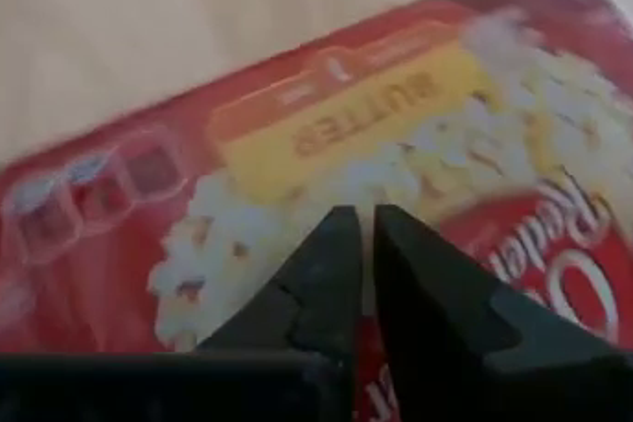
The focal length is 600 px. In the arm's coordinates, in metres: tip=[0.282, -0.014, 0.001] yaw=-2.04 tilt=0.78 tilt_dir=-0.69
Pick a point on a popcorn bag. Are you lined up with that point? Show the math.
Popcorn bag: pixel (392, 177)
Spot straight below the gripper: (336, 248)
Error right in the image ≈ 0.006 m
Error up in the image ≈ 0.010 m
Image right, in the arm's axes = (cos(yaw), sin(yaw)) = (cos(-2.04), sin(-2.04)) = (-0.452, -0.892)
Image up, in the arm's axes = (-sin(yaw), cos(yaw)) = (0.892, -0.452)
Move = error right × image right + error up × image up = 0.006 × (-0.452, -0.892) + 0.010 × (0.892, -0.452) = (0.006, -0.010) m
Target = tip + move = (0.282, -0.014) + (0.006, -0.010) = (0.288, -0.024) m
Distance to move = √(0.006² + (-0.010)²) = 0.012 m
Lined up (within 0.02 m)? 0.012 < 0.02, so yes
